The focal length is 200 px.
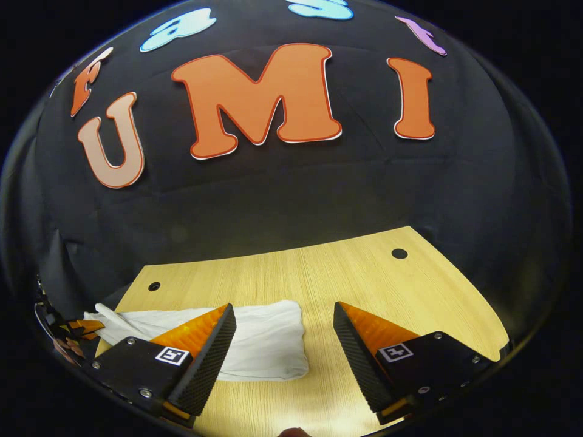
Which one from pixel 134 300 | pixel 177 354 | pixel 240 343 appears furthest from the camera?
pixel 134 300

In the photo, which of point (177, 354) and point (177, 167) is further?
point (177, 167)

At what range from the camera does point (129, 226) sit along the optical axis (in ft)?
1.81

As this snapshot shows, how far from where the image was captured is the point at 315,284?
0.51 meters

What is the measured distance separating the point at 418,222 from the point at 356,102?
0.53 m

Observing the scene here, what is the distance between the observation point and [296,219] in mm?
598

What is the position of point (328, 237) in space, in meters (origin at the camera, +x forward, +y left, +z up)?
(0.656, -0.125, -0.067)

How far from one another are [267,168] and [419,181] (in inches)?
18.61

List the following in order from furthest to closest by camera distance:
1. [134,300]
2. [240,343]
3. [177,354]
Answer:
[134,300]
[240,343]
[177,354]

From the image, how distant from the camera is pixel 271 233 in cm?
62.5

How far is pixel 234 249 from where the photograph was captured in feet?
2.16

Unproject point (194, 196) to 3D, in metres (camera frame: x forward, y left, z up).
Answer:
(0.516, 0.272, 0.075)

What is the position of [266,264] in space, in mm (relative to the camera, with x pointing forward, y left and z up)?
(615, 76, -165)

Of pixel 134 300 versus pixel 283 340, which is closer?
pixel 283 340

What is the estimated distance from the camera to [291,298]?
18.63 inches

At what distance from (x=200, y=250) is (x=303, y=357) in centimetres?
52.9

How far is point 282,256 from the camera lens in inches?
25.30

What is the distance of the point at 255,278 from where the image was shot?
1.848ft

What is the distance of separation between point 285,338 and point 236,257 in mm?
398

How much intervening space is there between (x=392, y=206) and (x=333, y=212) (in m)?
0.20

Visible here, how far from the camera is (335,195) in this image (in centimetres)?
55.3

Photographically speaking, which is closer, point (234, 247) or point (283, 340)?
point (283, 340)

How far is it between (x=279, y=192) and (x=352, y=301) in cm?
37.1
